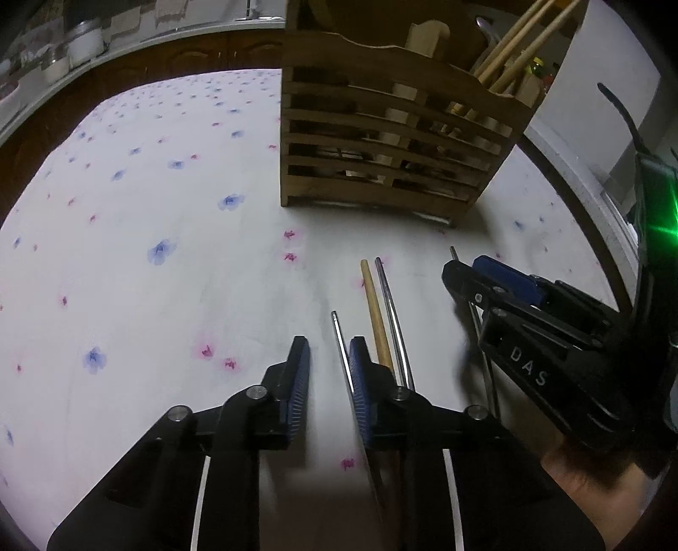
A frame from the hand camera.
Looking through the camera, the floral tablecloth located at (148, 211) is about 15.2 centimeters away.
From the lens, the thin metal chopstick located at (339, 334) is about 13.2 centimeters away.
From the look of it, the slatted wooden utensil holder located at (381, 140) is 13.0 centimeters from the camera.
Of the spot at (401, 96) and the wooden chopstick located at (375, 313), the camera is farther from the wooden chopstick located at (375, 313).
The depth of the spot at (384, 141) is 13.0 centimeters.
